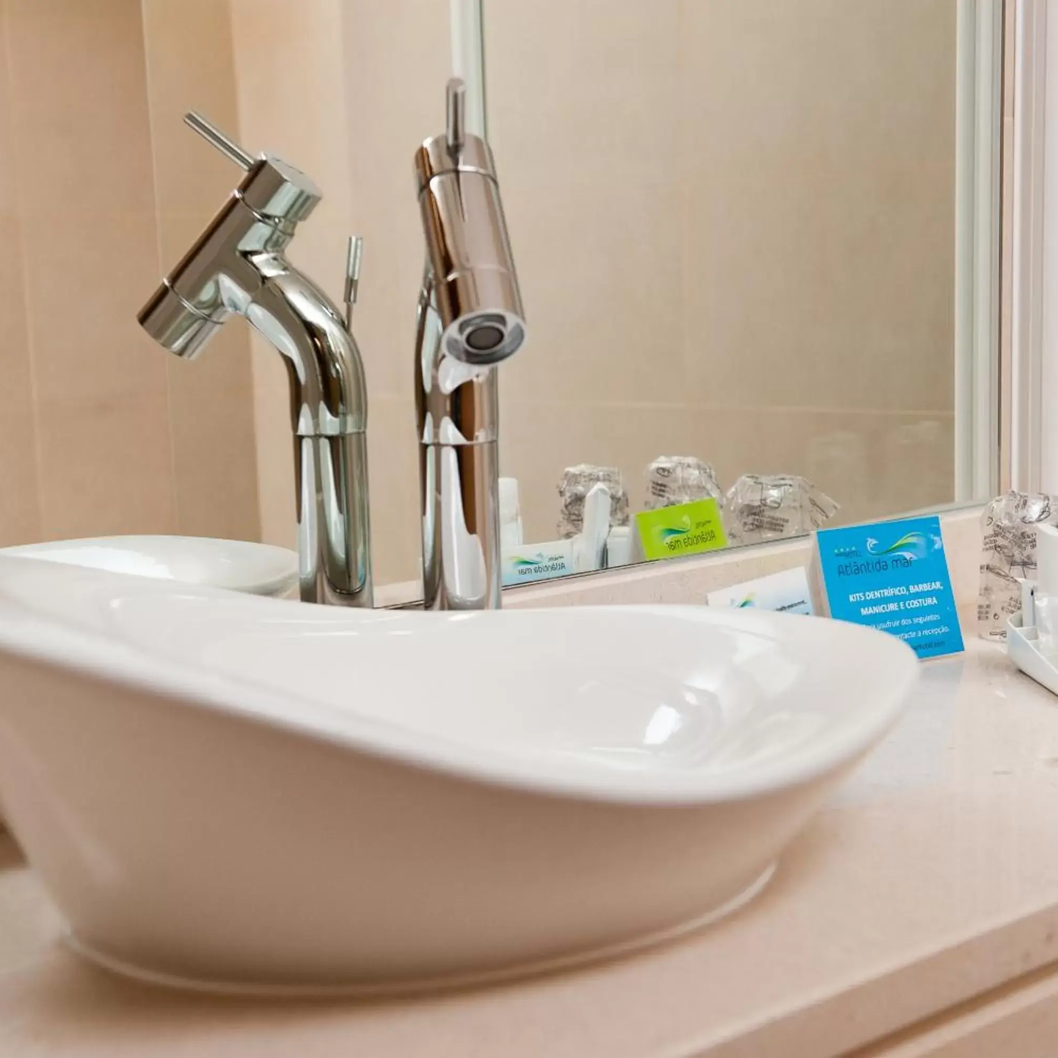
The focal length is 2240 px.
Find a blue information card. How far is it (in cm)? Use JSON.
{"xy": [893, 583], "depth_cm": 141.1}
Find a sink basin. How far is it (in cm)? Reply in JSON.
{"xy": [367, 761], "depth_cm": 86.3}
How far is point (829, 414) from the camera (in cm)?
158.0
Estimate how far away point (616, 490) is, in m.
1.43
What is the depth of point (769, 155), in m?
1.53
